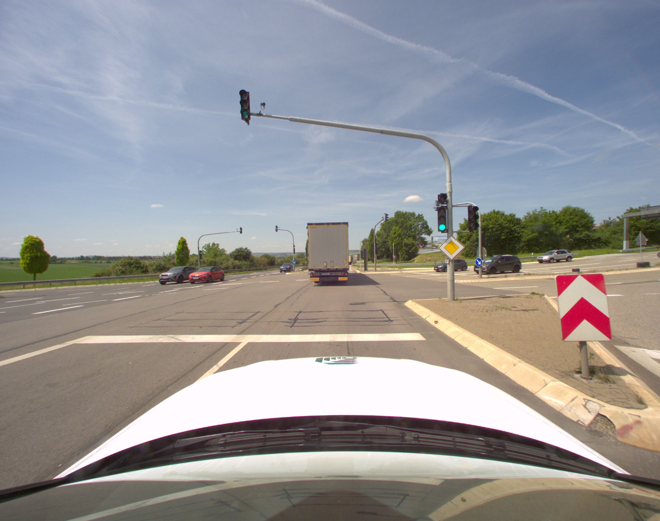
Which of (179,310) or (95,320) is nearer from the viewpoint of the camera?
(95,320)

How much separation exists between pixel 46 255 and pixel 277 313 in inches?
1501

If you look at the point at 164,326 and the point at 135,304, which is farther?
the point at 135,304

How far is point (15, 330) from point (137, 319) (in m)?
2.51

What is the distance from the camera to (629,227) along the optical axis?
4760 centimetres

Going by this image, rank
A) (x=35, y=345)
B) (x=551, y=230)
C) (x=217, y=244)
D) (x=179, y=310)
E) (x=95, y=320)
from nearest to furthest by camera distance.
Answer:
(x=35, y=345), (x=95, y=320), (x=179, y=310), (x=551, y=230), (x=217, y=244)

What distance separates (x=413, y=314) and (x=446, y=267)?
82.3ft

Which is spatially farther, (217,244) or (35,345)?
(217,244)

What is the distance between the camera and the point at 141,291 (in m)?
17.6

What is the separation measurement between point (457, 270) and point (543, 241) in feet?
99.5

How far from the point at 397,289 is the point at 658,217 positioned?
58.1m

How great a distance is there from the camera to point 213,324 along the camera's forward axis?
6455 mm

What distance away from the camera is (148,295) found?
13883 mm

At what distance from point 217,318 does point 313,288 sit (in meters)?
8.13

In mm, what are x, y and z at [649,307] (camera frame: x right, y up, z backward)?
(10059, -1449, -7922)

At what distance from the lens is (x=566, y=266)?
2840cm

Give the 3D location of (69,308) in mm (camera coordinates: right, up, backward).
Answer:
(-10119, -1845, -10021)

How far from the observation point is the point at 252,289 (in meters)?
15.0

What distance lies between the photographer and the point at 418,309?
7.49 m

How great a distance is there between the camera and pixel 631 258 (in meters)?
32.7

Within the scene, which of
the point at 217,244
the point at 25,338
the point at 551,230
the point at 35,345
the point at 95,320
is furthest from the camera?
the point at 217,244

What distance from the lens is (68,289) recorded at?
2636 cm

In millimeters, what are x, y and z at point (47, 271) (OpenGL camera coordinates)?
(-32954, -1232, -30161)
